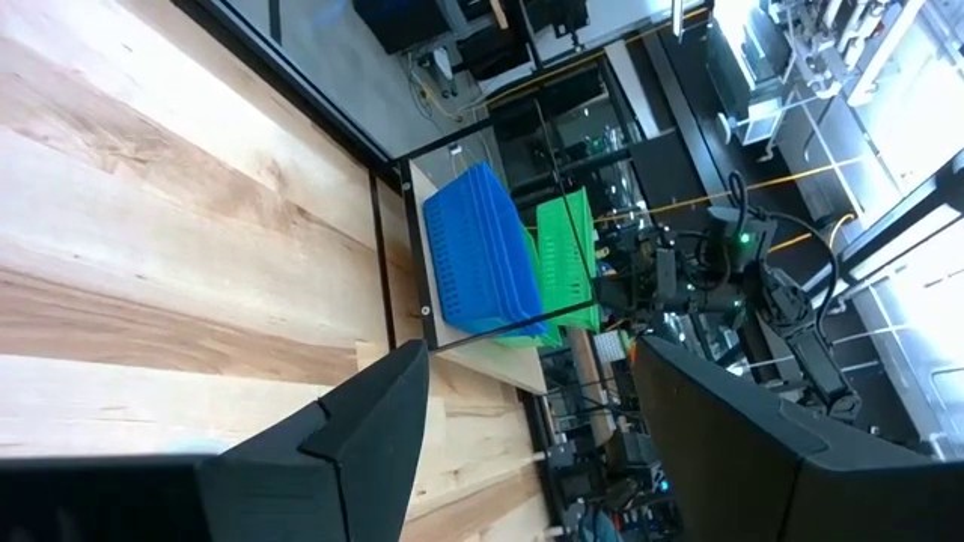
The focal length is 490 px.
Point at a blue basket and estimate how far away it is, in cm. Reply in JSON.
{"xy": [490, 300], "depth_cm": 41.3}
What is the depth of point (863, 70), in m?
3.314
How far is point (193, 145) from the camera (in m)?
0.276
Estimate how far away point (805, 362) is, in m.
0.615
